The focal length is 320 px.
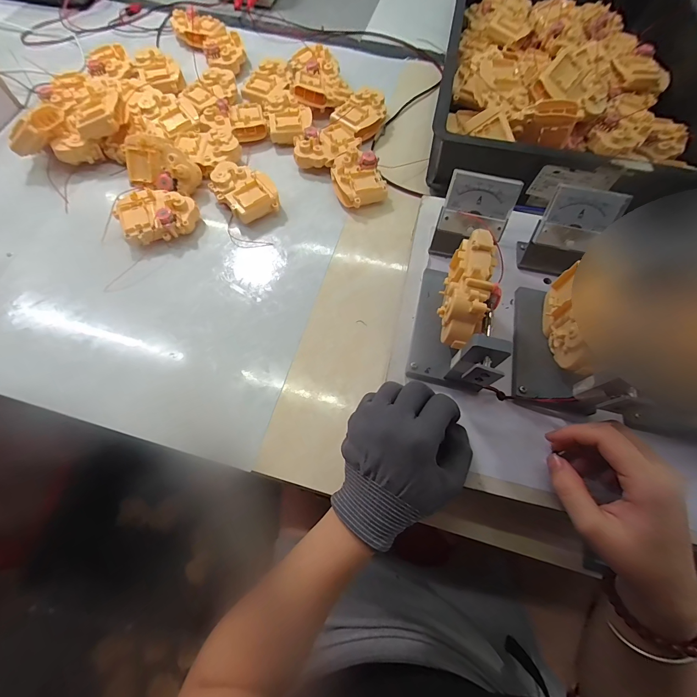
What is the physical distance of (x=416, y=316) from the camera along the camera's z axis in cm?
32.3

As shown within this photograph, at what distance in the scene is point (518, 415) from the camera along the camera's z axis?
0.946 ft

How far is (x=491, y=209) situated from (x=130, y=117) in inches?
20.74

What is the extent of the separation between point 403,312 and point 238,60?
58.9 centimetres

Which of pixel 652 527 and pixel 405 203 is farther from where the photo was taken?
pixel 405 203

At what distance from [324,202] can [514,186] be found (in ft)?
0.89

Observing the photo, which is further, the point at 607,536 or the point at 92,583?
the point at 92,583

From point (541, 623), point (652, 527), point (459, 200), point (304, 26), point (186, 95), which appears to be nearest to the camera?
point (652, 527)

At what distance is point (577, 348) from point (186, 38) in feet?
2.82

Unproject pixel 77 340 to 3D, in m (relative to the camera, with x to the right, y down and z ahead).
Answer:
(-0.329, -0.010, 0.394)

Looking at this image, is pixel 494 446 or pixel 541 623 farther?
pixel 541 623

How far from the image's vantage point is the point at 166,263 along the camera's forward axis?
429 millimetres

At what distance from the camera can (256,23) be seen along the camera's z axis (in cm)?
67.2

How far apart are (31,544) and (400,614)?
0.94 meters

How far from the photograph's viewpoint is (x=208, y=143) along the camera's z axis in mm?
476

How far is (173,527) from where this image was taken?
97.1 cm

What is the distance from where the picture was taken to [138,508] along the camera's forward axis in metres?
0.94

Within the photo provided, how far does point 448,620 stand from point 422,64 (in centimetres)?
92.8

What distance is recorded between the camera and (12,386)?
14.54 inches

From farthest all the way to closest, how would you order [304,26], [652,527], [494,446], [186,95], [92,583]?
[92,583]
[304,26]
[186,95]
[494,446]
[652,527]

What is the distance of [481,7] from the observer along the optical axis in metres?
0.65

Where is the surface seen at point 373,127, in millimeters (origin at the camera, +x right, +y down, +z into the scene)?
(40, -358, 523)

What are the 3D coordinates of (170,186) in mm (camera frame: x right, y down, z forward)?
(-246, -225, 448)
